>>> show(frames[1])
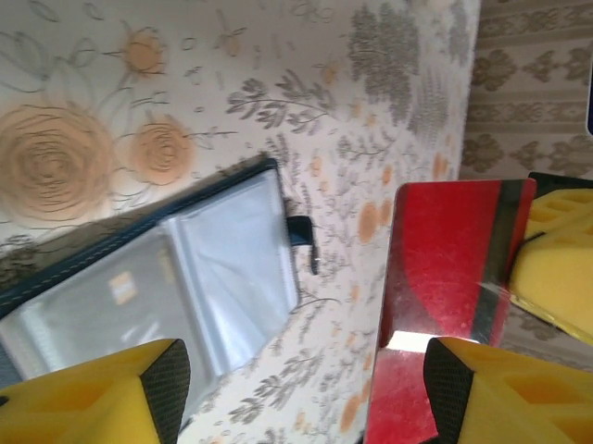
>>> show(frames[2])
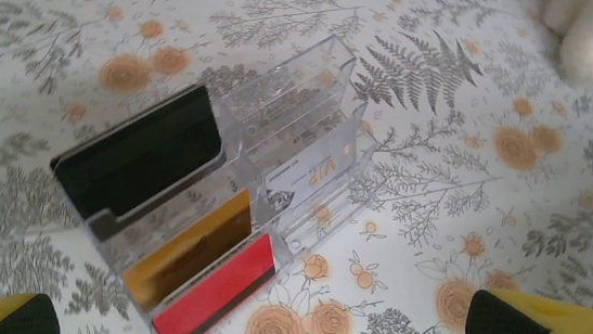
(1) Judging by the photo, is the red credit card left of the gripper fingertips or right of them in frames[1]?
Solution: Right.
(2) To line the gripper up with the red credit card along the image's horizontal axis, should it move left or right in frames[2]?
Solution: Left.
